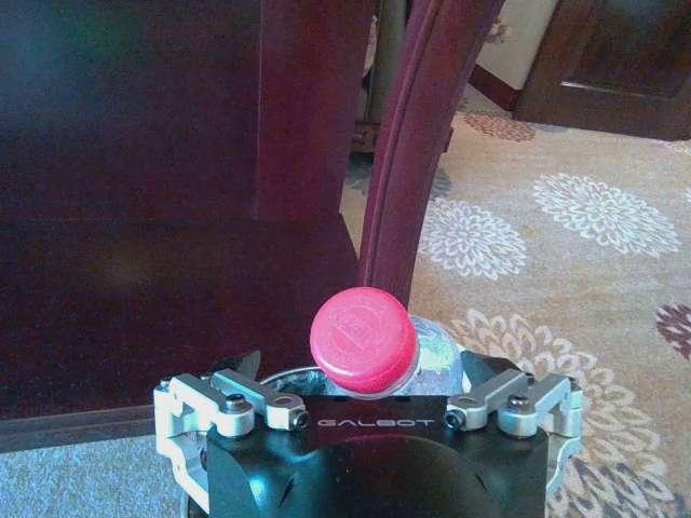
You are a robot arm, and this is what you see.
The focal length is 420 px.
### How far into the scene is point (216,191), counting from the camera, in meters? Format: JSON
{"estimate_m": 0.83}

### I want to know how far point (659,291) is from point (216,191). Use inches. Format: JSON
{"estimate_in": 42}

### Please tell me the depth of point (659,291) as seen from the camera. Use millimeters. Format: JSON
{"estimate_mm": 1023}

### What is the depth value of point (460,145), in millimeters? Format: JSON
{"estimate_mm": 1523}

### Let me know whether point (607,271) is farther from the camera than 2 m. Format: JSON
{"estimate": false}

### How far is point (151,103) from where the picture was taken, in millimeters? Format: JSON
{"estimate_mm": 702}

